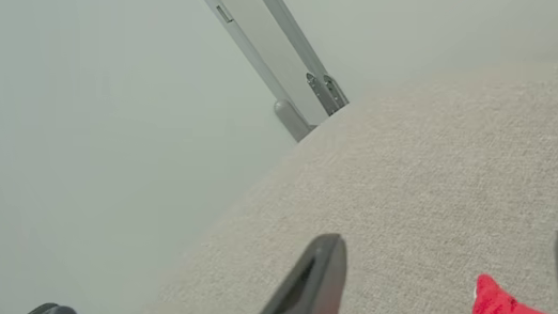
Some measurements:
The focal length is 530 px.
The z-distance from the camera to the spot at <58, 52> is 96.7 centimetres.
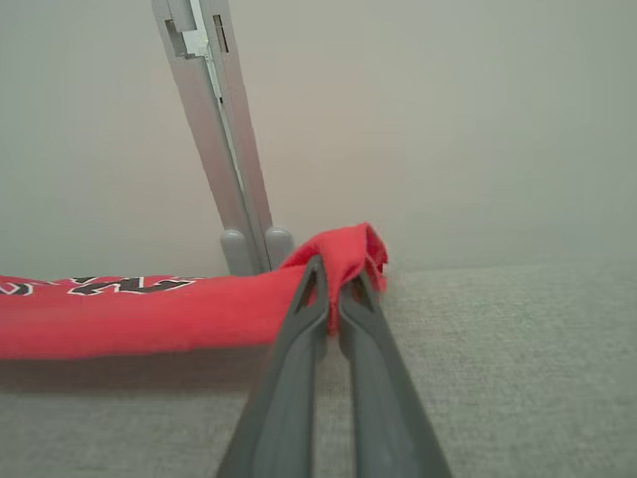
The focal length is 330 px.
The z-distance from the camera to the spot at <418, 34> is 32.0 centimetres.
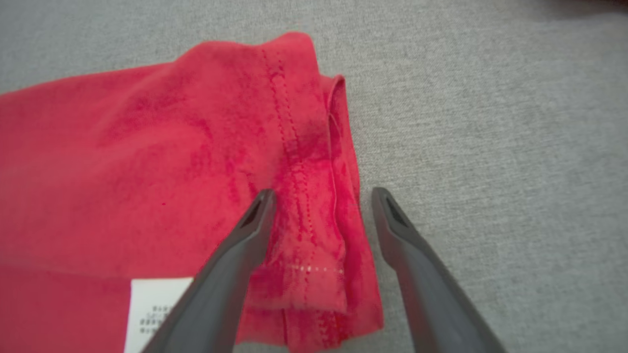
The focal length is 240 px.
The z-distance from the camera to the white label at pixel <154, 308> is 9.3 centimetres.
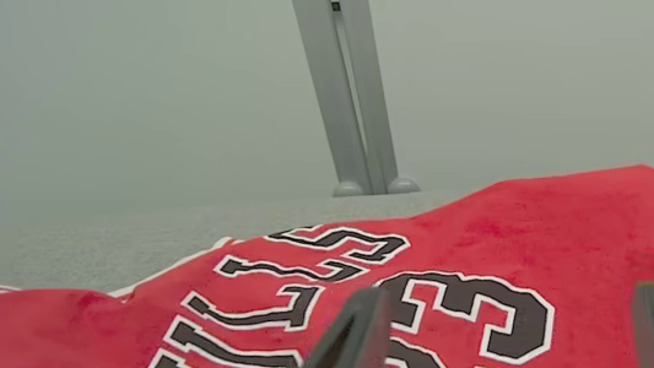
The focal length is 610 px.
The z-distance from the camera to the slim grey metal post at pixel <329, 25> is 68.1 centimetres.
